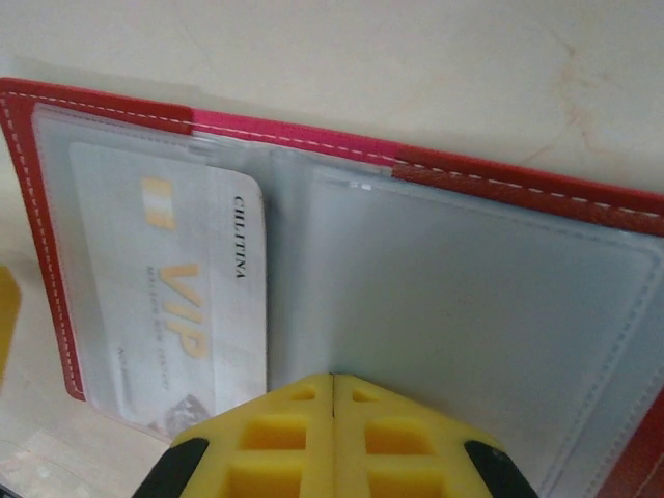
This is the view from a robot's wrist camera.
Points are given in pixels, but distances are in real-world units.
The distance separating the spot at (x=390, y=85) and the spot at (x=70, y=296) is roughly 11.2 centimeters.
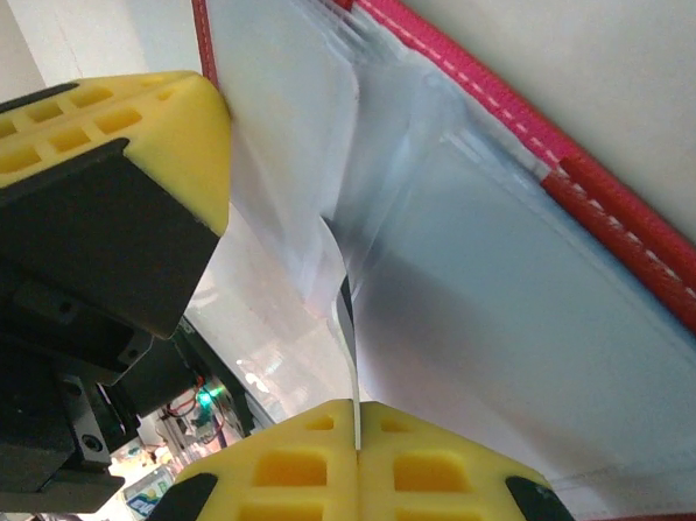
The distance separating the spot at (x=399, y=28) and the spot at (x=437, y=252) is roughly 4.4 centimeters.
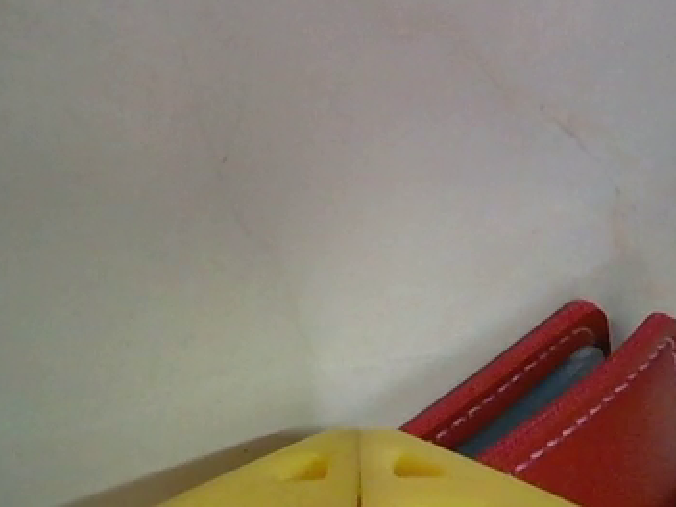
The distance separating the spot at (x=423, y=415) and the spot at (x=557, y=400) is roughly 2.1 centimeters.
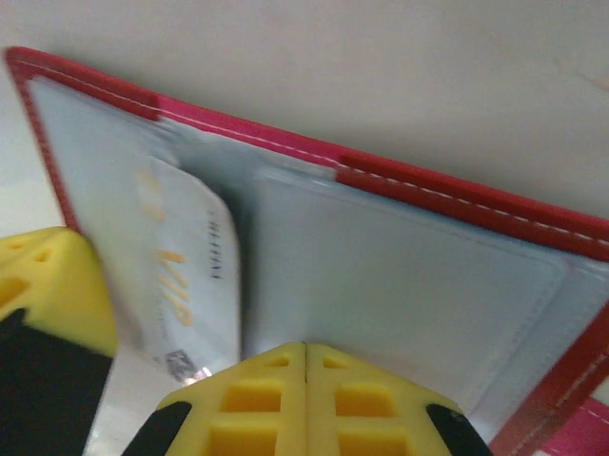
The distance separating the spot at (x=363, y=375) and the spot at (x=389, y=257) is roughly 2.4 centimeters.
